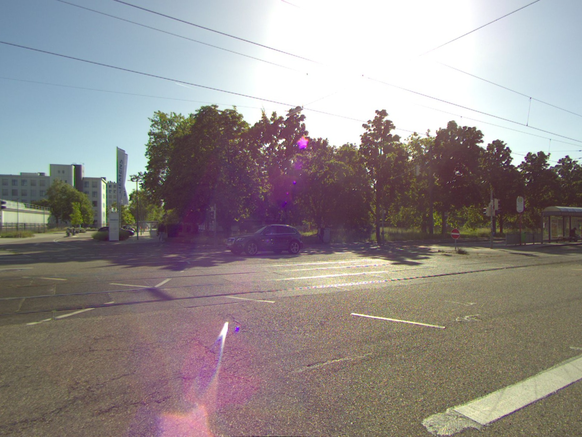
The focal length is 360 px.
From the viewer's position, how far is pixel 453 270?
12.0 metres

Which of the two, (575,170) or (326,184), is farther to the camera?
(575,170)

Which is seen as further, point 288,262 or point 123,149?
point 123,149

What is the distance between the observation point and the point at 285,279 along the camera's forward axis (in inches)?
374

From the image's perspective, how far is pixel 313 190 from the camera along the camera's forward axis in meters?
47.9

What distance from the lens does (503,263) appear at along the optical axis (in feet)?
45.9

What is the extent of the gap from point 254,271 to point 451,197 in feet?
129

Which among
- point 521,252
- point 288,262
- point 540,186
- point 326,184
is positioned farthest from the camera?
point 540,186

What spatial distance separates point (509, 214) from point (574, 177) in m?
16.6

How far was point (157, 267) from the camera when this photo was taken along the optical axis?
11.3 metres

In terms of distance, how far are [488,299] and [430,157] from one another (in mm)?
43658

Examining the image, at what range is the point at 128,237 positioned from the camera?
35.5 metres

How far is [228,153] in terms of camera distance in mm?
31946

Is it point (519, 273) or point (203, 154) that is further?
point (203, 154)

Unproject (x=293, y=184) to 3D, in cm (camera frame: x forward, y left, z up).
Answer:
(3156, -12, 288)

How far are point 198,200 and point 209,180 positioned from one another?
2008 mm

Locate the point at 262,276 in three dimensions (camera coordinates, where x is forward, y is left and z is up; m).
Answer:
(9.79, 0.80, -1.53)

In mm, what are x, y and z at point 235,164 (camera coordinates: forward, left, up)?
(35372, 5546, 5175)

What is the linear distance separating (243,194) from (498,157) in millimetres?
38161

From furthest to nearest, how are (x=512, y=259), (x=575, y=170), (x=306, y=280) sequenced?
(x=575, y=170) → (x=512, y=259) → (x=306, y=280)

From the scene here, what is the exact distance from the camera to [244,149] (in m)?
33.7

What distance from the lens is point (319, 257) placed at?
613 inches

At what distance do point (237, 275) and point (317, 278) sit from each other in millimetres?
2205
